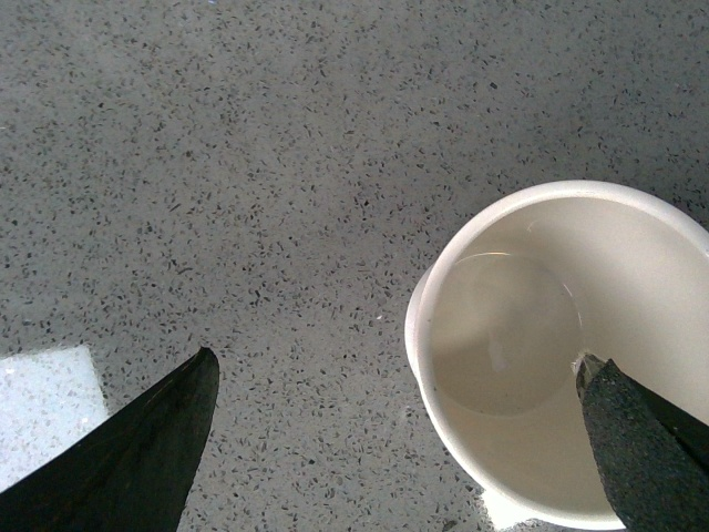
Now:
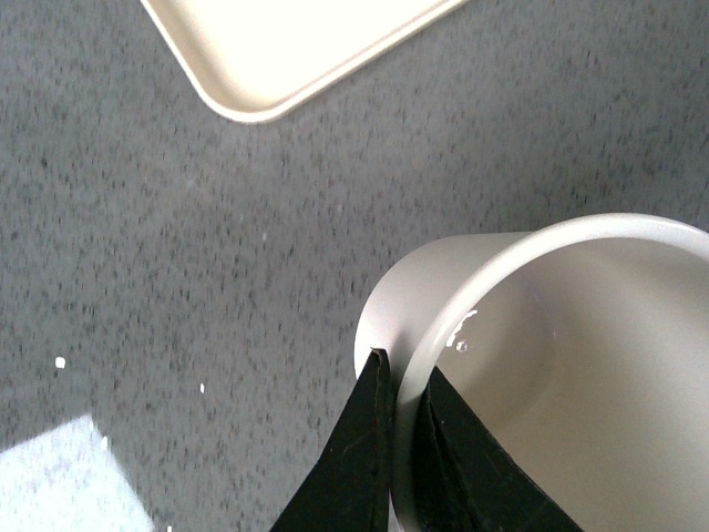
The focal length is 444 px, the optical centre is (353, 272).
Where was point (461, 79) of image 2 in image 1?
out of view
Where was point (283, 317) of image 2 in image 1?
[351, 87]
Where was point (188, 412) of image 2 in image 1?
[232, 164]
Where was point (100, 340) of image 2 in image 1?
[156, 79]
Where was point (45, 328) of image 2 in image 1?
[103, 58]
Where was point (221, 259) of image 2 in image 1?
[297, 21]
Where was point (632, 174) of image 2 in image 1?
out of view
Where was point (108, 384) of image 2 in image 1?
[154, 122]
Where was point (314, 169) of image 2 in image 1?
out of view
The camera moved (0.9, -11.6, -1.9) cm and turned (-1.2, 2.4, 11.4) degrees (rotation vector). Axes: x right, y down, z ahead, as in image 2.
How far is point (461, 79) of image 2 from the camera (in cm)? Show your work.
Match in image 1: out of view, so can't triangulate
Depth ≈ 24.6 cm
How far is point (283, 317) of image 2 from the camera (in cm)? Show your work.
Match in image 1: (351, 87)
Lens distortion: small
Without the rotation = (351, 87) rotated by (1.2, -2.4, -11.4) degrees = (294, 81)
Parallax in y = 81 - 317 = -236 px
Pixels from centre = 81 - 272 = -191 px
Depth = (focal length · move down - pixels from centre · move ahead) / parallax = (444 · (-11.6) - (-191) · (-1.9)) / (-236) = (-5150.4 - 362.9) / (-236) = -5513.3 / (-236) = 23.4 cm
